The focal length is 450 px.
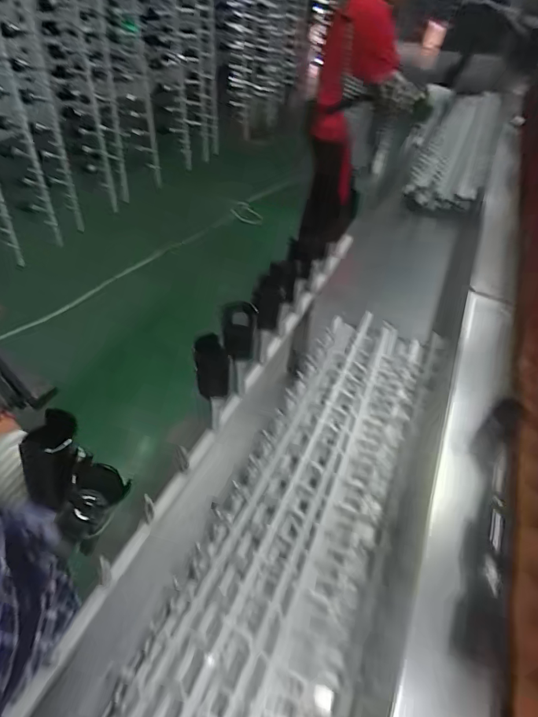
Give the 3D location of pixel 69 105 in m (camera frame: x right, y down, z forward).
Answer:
(-0.666, -0.848, 1.419)

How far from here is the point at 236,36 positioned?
6.906 ft

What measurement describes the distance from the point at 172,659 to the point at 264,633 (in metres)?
0.116

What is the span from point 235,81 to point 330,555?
92.94 inches

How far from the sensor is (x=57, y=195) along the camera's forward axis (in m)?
1.494

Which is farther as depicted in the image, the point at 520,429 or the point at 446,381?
the point at 446,381

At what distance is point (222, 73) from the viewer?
2228 mm

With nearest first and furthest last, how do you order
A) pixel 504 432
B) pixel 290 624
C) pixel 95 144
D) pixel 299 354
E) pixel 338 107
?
pixel 290 624 < pixel 504 432 < pixel 299 354 < pixel 95 144 < pixel 338 107

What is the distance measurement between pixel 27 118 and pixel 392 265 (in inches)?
47.05

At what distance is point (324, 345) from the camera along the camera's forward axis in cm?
103.3

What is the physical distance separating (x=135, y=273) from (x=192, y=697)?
64.43 inches

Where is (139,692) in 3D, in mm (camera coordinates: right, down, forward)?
(-151, 381, 540)

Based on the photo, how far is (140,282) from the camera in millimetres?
1905

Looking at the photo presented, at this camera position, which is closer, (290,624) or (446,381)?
(290,624)

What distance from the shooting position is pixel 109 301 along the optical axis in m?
1.913

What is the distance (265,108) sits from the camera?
2276mm

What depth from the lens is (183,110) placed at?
1936 millimetres

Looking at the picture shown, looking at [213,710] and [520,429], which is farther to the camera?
[520,429]

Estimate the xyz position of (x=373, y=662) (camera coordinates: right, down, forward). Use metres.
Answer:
(0.126, 0.371, 0.595)

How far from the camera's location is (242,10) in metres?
2.009

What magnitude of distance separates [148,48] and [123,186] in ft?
2.060

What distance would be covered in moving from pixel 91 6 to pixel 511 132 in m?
1.626

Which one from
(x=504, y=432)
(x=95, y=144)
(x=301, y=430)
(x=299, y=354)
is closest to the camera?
(x=504, y=432)
